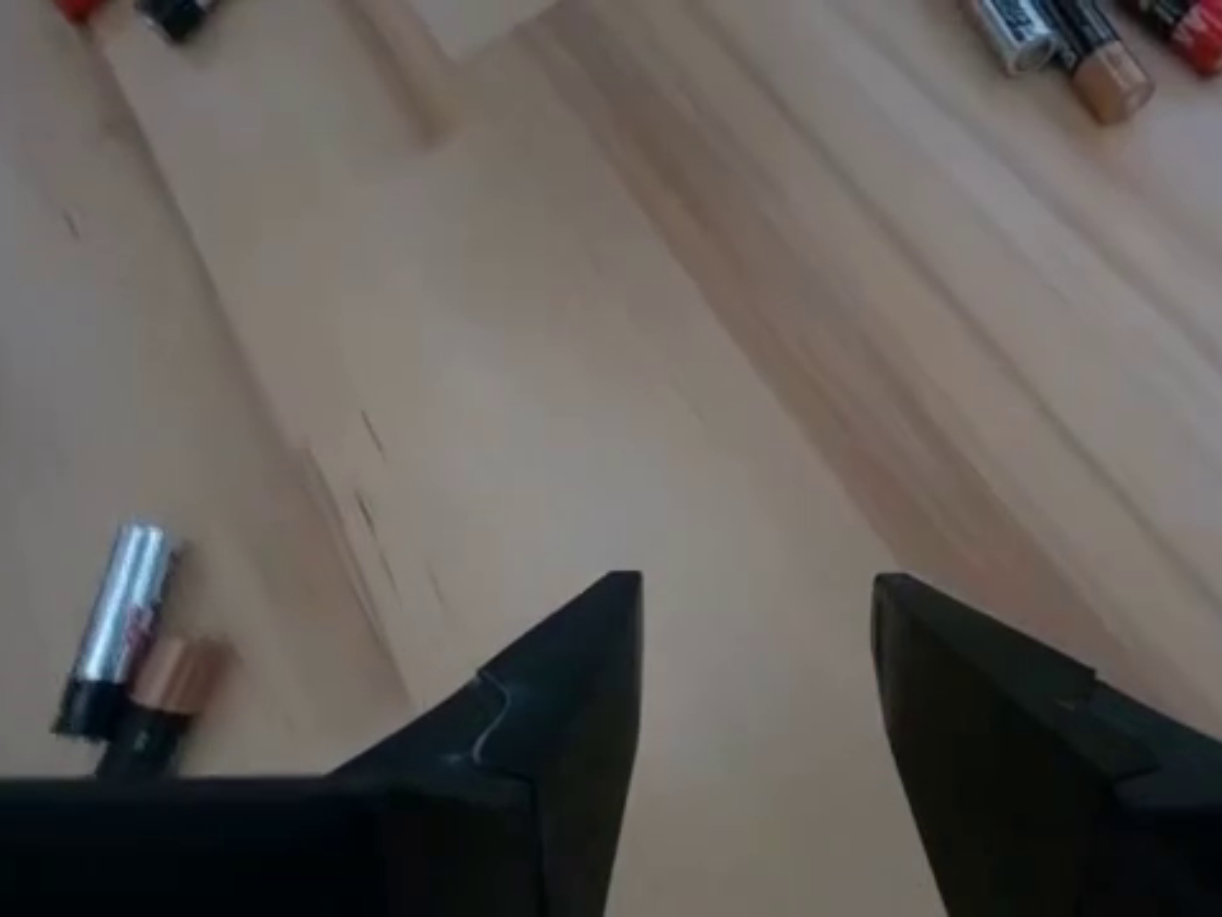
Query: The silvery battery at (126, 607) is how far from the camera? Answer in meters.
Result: The depth of the silvery battery at (126, 607) is 0.192 m.
